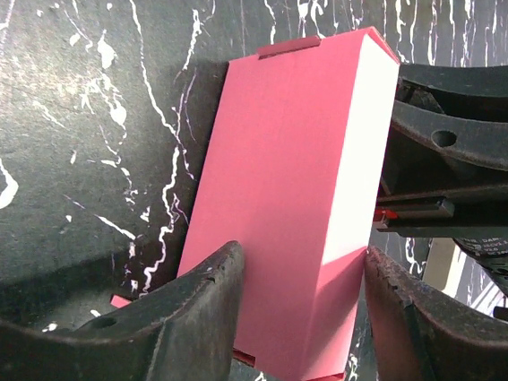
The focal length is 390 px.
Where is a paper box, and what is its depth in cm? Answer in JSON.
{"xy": [297, 140], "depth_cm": 14.5}
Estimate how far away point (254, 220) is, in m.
0.150
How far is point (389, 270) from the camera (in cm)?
11.1
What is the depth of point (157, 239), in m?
0.167
